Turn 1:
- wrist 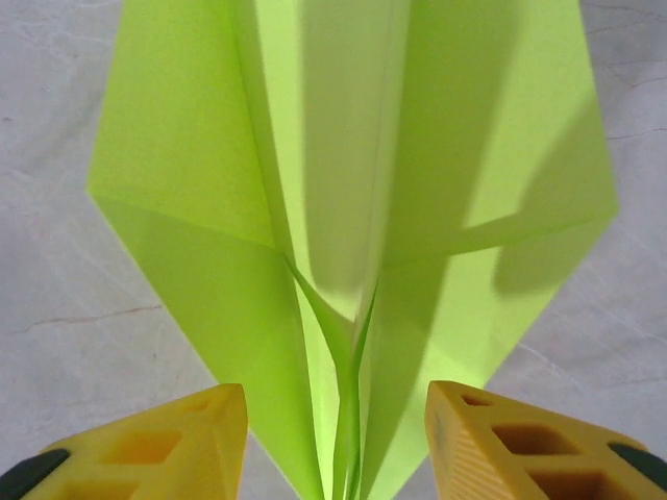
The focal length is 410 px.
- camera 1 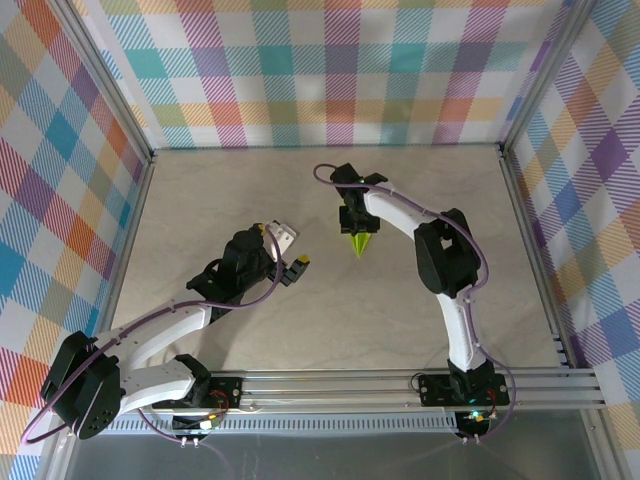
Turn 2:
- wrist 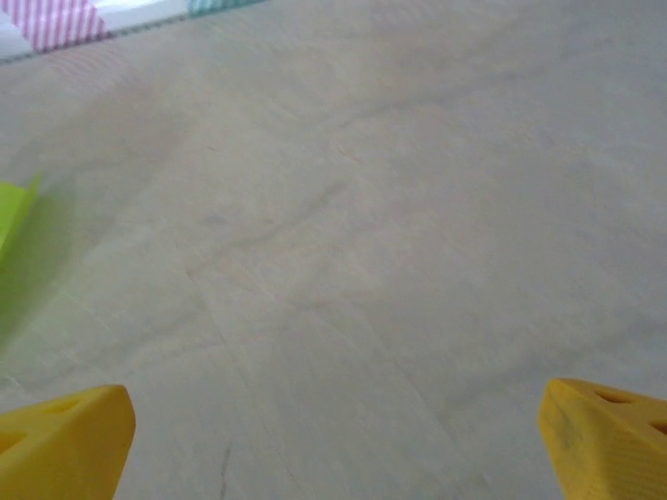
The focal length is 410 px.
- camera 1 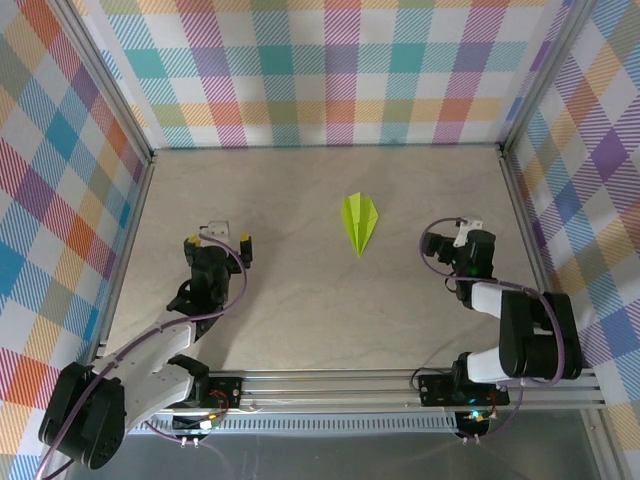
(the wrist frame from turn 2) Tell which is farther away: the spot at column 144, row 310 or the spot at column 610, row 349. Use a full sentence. Checking the spot at column 144, row 310 against the spot at column 610, row 349, the farther from the camera turns out to be the spot at column 144, row 310.
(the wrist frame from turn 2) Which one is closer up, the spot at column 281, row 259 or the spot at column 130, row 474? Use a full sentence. Between the spot at column 281, row 259 and the spot at column 130, row 474, the one that comes first in depth is the spot at column 130, row 474.
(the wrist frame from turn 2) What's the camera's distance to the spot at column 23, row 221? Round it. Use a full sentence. The camera is separated from the spot at column 23, row 221 by 10 inches.
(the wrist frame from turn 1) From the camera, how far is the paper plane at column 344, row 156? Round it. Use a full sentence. The distance between the camera and the paper plane at column 344, row 156 comes out to 4 inches.
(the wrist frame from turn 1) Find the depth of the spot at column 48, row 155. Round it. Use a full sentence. From where the picture was taken, the spot at column 48, row 155 is about 4 inches away.
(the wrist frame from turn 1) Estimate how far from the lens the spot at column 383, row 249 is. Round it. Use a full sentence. Measured from the camera, the spot at column 383, row 249 is 4 inches away.
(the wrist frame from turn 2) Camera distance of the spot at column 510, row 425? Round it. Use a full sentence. The z-distance from the camera to the spot at column 510, row 425 is 6 inches.
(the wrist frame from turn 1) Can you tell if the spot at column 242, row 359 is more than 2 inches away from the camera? Yes.
